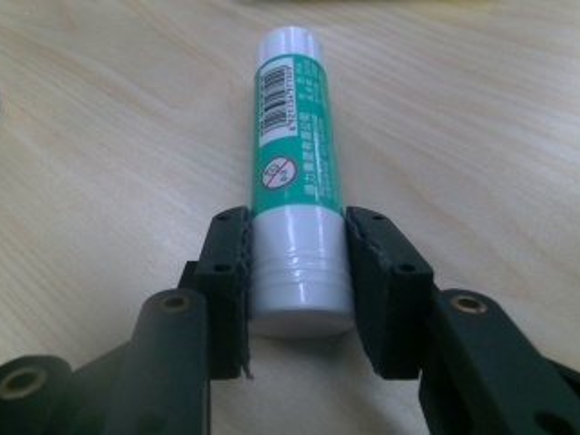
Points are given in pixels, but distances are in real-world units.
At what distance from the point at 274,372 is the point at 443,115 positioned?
0.11 m

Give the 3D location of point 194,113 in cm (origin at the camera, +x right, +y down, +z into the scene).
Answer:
(-3.6, -3.9, 14.5)

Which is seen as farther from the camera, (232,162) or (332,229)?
(232,162)

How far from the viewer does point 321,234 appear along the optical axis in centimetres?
9.1

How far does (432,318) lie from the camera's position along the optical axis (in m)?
0.07

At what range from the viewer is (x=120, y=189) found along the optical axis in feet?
0.41

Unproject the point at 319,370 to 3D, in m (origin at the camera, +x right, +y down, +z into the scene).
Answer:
(0.008, 0.039, 0.101)

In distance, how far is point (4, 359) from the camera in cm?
9.7

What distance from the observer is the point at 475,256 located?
12.0cm

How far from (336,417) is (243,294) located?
4.2 centimetres

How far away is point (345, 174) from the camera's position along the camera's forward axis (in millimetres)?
133

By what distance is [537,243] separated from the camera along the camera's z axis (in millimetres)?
123

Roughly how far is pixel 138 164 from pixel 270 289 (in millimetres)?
75

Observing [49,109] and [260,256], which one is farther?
[49,109]

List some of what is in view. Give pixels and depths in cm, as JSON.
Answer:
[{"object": "green-and-white glue stick", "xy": [294, 116], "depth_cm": 11.7}]

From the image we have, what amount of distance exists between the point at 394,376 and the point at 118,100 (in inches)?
5.22

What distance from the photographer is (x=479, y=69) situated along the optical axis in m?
0.16

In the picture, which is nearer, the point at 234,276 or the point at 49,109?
the point at 234,276
